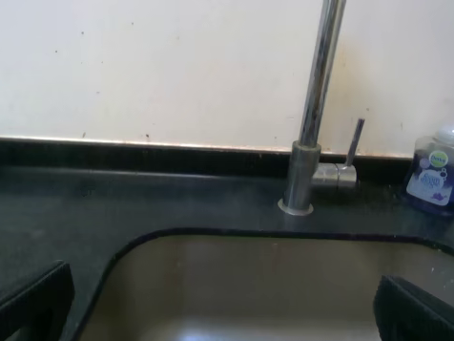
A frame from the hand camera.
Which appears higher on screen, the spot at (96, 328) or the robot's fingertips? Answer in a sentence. In the picture, the robot's fingertips appear higher than the spot at (96, 328).
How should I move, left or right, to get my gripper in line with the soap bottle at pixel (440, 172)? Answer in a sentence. With respect to the fingers, the soap bottle at pixel (440, 172) is located on the right.
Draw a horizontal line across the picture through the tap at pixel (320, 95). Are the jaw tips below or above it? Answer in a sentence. In the picture, the jaw tips are below the tap at pixel (320, 95).
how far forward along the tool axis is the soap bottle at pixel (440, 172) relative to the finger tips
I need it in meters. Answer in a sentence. Ignoring sideways offset, the soap bottle at pixel (440, 172) is ahead of the fingertips along the tool axis by 0.316 m.
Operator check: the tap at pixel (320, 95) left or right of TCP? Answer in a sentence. With respect to the fingers, the tap at pixel (320, 95) is located on the right.
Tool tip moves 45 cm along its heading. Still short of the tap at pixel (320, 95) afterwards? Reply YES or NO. NO
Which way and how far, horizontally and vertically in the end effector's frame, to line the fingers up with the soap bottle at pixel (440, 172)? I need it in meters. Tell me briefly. You'd move 0.294 m to the right and 0.124 m down.
